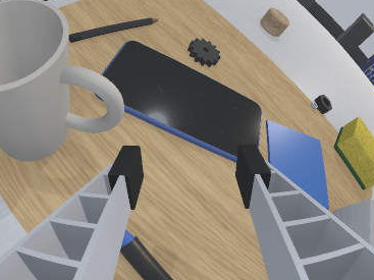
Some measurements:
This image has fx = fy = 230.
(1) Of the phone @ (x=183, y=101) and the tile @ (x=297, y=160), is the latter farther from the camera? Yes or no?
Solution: Yes
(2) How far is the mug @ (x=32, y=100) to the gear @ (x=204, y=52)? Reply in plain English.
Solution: About 199 mm, straight-line.
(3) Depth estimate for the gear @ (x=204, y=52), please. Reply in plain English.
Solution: I'd estimate 247 mm.
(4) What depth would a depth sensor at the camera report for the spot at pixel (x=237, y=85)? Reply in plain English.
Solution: The spot at pixel (x=237, y=85) sits about 257 mm away.
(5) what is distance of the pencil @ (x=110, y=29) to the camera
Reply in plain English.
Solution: I'd say 211 mm.
